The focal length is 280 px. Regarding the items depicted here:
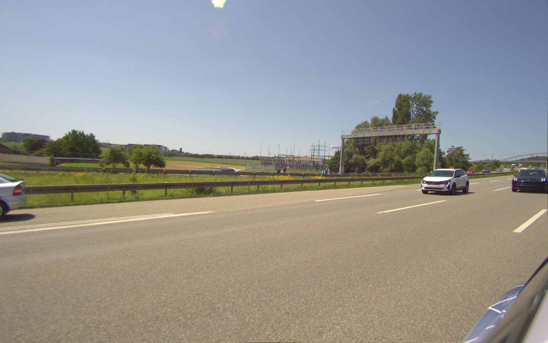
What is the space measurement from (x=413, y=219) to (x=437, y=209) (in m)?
3.01

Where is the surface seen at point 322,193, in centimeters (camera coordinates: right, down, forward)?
(326, 151, 1776)

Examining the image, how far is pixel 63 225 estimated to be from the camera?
762 centimetres

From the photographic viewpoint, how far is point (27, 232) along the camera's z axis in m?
6.64

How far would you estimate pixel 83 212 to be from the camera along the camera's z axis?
965 centimetres

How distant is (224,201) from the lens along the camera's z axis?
1328 cm

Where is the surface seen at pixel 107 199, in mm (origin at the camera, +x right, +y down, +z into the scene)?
(-7257, 1321, 12654)

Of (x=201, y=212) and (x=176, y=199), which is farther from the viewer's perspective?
(x=176, y=199)

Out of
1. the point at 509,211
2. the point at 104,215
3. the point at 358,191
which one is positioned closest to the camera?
the point at 104,215

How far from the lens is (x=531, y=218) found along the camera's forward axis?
29.1ft

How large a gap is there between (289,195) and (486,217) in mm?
8929

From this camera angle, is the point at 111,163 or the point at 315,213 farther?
the point at 111,163

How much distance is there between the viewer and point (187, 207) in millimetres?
11186

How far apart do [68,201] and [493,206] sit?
17749 mm

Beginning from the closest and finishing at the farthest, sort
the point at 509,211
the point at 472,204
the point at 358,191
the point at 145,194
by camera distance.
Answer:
the point at 509,211
the point at 472,204
the point at 145,194
the point at 358,191

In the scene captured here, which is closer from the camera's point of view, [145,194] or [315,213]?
[315,213]

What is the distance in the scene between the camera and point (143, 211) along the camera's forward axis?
1006 centimetres

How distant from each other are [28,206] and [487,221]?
13.4 metres

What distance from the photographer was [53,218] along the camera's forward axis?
8.63m

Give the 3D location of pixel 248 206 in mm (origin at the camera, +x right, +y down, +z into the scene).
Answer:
(-882, 1488, 11504)

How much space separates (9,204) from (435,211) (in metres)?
13.5

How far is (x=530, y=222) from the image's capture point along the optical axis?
8121mm

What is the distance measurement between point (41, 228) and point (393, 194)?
670 inches
